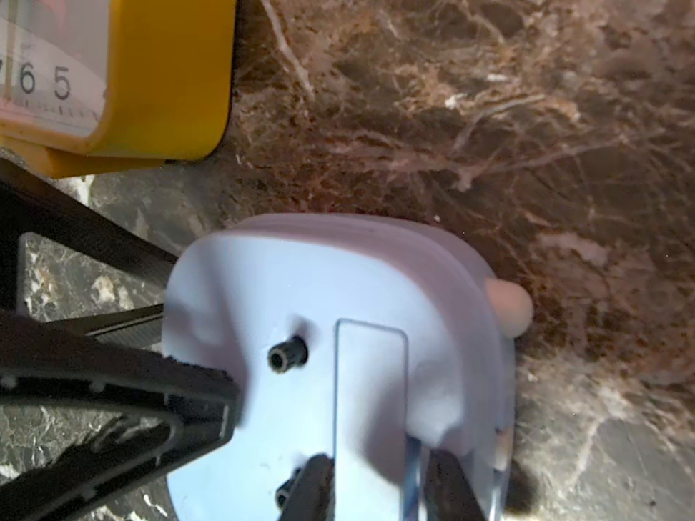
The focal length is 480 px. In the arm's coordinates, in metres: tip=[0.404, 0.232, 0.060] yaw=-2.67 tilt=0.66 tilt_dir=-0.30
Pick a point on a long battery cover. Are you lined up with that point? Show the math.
Long battery cover: pixel (367, 429)
Spot straight below the gripper: (389, 462)
Error right in the picture ≈ -0.005 m
Error up in the picture ≈ 0.006 m
Picture right, in the arm's axes = (cos(yaw), sin(yaw)) = (cos(-2.67), sin(-2.67)) = (-0.891, -0.454)
Picture up, in the arm's axes = (-sin(yaw), cos(yaw)) = (0.454, -0.891)
Move = error right · picture right + error up · picture up = -0.005 · (-0.891, -0.454) + 0.006 · (0.454, -0.891) = (0.007, -0.003) m
New position = tip + move = (0.404, 0.232) + (0.007, -0.003) = (0.411, 0.229) m
Distance to move = √(0.007² + (-0.003)²) = 0.008 m
Lined up (within 0.02 m)? 0.008 < 0.02, so yes
